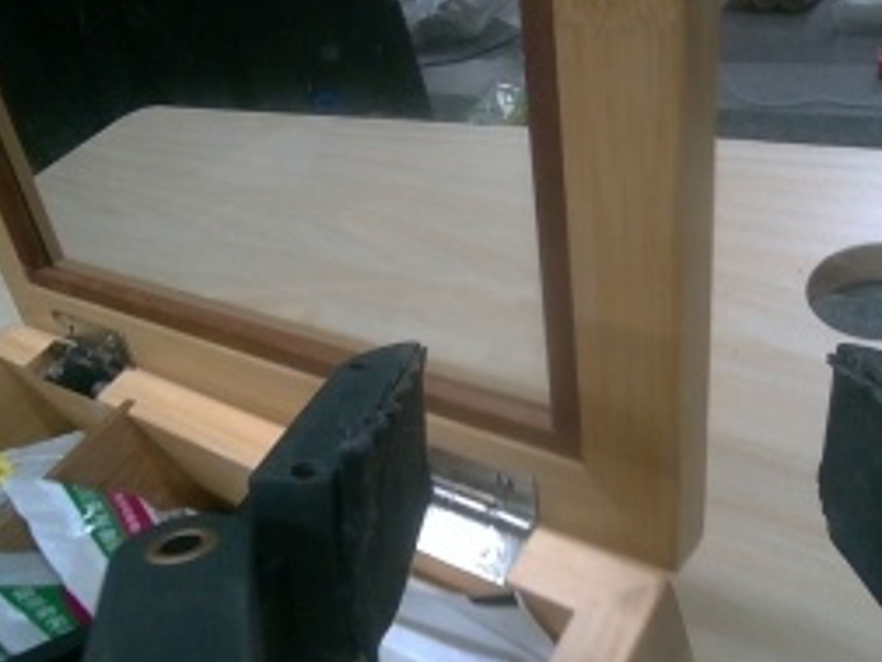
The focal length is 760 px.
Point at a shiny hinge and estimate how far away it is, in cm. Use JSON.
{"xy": [481, 509], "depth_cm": 14.7}
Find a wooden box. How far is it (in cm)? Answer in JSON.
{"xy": [544, 236], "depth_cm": 11.4}
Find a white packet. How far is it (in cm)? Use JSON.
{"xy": [85, 520], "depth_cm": 17.1}
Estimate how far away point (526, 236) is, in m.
0.13
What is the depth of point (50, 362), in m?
0.23
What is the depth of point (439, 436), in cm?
14.9
